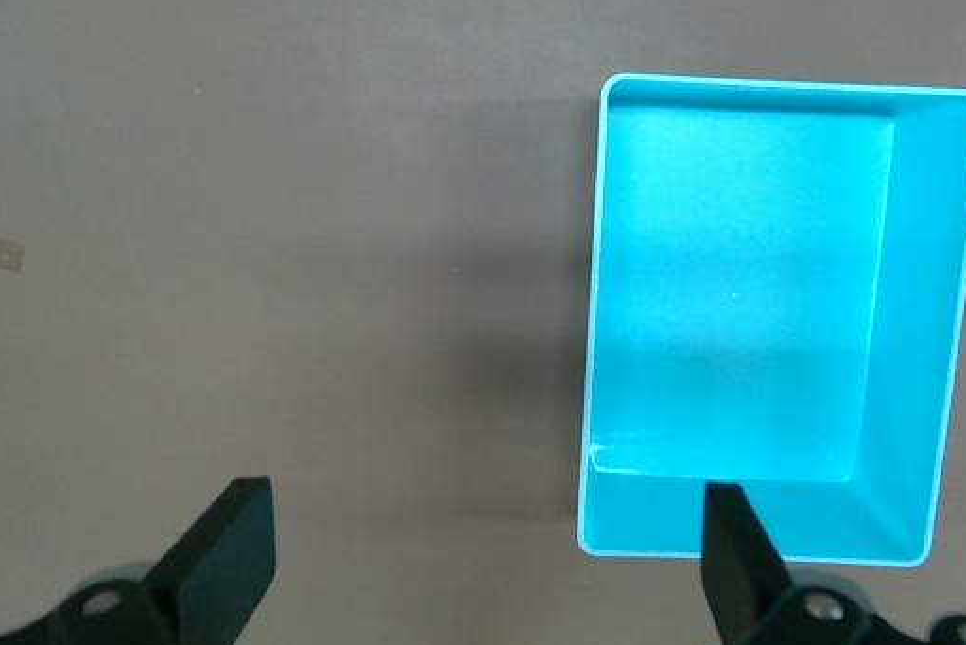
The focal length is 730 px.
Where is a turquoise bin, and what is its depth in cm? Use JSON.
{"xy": [785, 224], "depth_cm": 55.5}
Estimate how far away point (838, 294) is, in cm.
56.3
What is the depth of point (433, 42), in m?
0.538
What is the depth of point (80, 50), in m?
0.541
